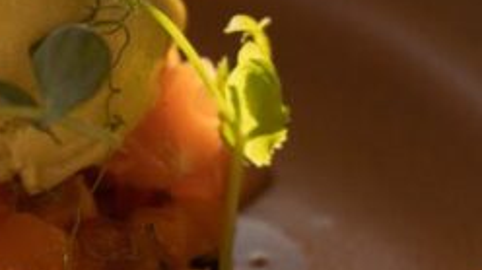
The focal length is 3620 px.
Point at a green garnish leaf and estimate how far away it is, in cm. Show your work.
Position in the image: (253, 96)
Edges: (247, 16), (259, 166)
Size in the image = sqrt((259 - 247)**2 + (166 - 16)**2) = 150 px
Actual size ~ 2.1 cm
Depth = focal length * actual size / size in the image = 3620 * 2.1 / 150 = 50.7 cm
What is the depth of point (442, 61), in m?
0.55
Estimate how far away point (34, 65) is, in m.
0.49
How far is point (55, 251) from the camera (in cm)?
48.6
